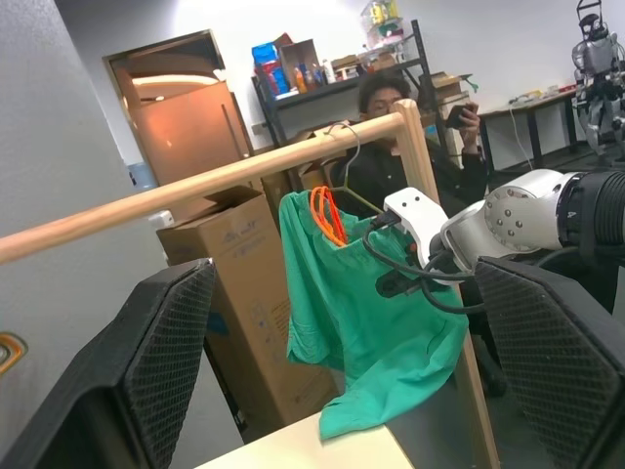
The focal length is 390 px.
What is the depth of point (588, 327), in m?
0.07
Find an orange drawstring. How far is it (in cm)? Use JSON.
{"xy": [333, 230], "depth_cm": 49.2}
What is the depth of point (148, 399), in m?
0.07
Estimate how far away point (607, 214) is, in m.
0.25
